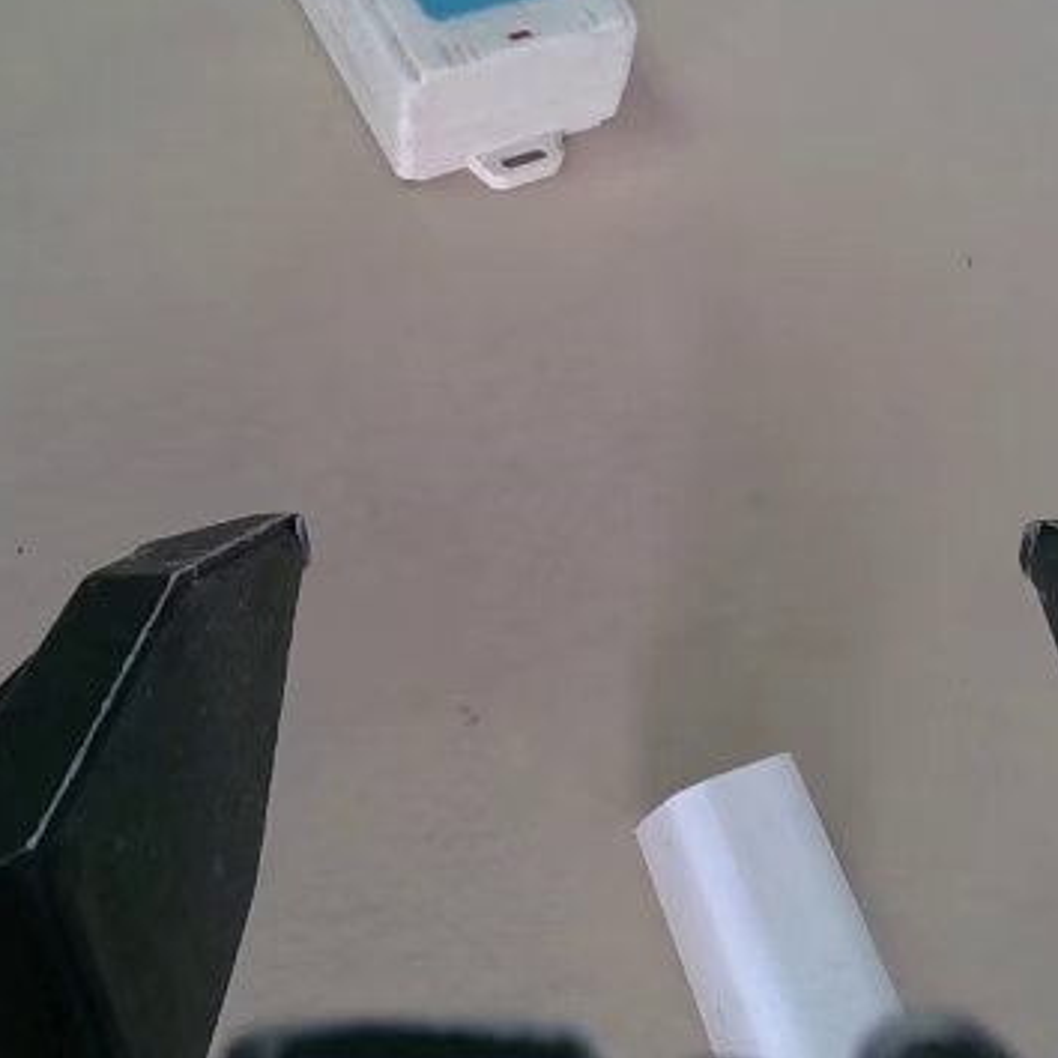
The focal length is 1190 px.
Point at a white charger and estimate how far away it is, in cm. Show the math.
Location: (766, 927)
Endpoints: (688, 982), (858, 908)
Span in the image = √((858 - 688)² + (982 - 908)²) = 185 px
Actual span ≈ 2.9 cm
Distance from the camera = focal length × actual span / span in the image = 1190 × 2.9 / 185 = 18.7 cm
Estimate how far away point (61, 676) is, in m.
0.067
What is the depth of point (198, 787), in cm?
7.6
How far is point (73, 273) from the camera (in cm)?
23.8
